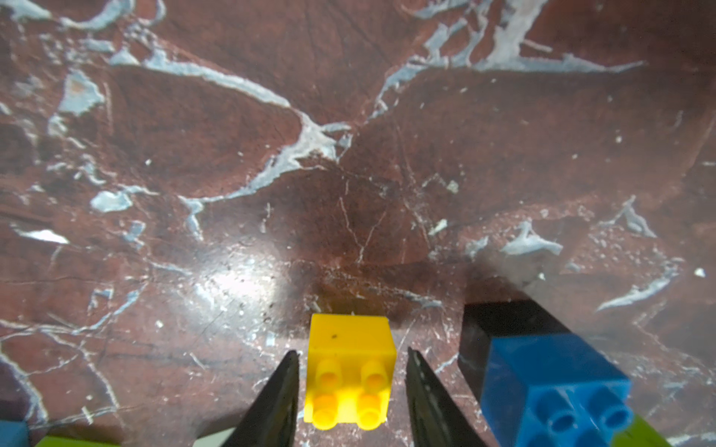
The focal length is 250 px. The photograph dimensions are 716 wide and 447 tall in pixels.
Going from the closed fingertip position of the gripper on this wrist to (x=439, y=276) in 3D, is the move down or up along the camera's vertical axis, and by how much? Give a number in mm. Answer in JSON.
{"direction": "up", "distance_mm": 28}

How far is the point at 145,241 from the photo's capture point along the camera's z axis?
0.092m

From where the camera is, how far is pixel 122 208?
8.8 cm

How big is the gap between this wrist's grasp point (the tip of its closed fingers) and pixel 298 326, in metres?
0.027

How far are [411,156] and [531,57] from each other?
49mm

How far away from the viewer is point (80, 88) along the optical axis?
0.254 ft

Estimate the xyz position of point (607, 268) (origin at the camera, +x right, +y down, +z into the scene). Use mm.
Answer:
(111, 20, 109)

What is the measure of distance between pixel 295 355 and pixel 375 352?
2.9cm

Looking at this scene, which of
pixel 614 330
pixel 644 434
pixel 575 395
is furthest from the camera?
pixel 614 330

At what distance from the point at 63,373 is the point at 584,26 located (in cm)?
23.1

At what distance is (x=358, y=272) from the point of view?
3.97 inches

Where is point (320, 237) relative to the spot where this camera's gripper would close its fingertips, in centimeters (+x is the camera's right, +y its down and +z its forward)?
(-1.3, -4.4, 0.1)

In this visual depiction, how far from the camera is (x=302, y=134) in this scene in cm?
8.5

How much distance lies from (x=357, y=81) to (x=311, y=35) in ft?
0.061

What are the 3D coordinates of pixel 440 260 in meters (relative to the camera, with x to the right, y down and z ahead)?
(0.036, 0.015, 0.102)

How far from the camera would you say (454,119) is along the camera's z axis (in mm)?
87

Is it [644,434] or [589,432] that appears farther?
[644,434]

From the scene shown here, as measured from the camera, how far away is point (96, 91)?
7.8 centimetres

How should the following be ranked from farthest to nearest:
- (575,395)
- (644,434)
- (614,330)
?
(614,330) > (644,434) > (575,395)

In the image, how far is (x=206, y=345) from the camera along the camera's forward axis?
0.105 meters

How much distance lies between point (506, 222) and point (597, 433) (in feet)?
0.217

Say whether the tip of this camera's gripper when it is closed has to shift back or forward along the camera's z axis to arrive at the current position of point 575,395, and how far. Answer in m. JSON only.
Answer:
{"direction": "back", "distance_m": 0.021}

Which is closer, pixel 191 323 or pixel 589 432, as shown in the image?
pixel 589 432

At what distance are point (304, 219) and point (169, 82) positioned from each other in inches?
2.29

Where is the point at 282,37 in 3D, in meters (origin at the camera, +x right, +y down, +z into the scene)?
(-0.022, -0.052, 0.077)

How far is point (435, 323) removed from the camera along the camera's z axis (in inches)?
4.35
